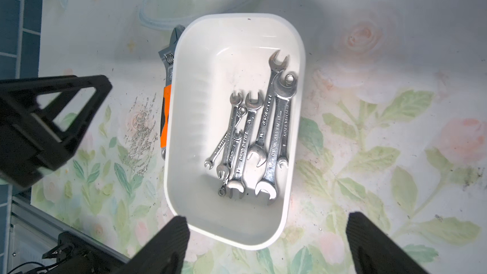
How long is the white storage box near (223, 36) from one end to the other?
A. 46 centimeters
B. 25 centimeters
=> B
